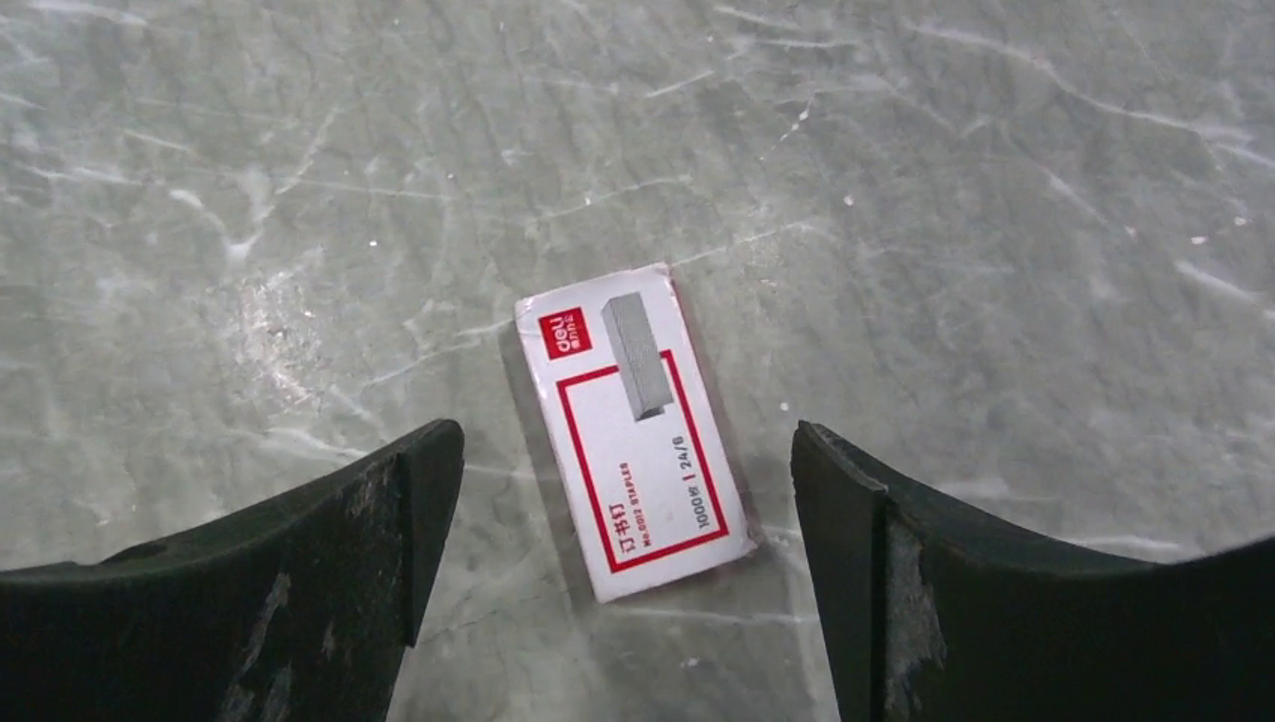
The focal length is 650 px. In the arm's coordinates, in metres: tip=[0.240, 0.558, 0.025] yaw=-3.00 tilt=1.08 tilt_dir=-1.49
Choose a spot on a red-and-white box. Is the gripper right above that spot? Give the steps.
Red-and-white box: at (653, 497)
Where the gripper would land: (624, 439)
Gap right in the image ≈ 0.006 m
Gap up in the image ≈ -0.012 m
Image right, in the arm's axes = (cos(yaw), sin(yaw)) = (cos(-3.00), sin(-3.00)) = (-0.990, -0.141)
Image up, in the arm's axes = (-sin(yaw), cos(yaw)) = (0.141, -0.990)
Move = gap right × image right + gap up × image up = 0.006 × (-0.990, -0.141) + (-0.012) × (0.141, -0.990) = (-0.008, 0.011) m
Target = tip + move = (0.240, 0.558) + (-0.008, 0.011) = (0.232, 0.569) m
Distance to move = √((-0.008)² + 0.011²) = 0.014 m
Lined up (within 0.02 m)? 0.014 < 0.02, so yes
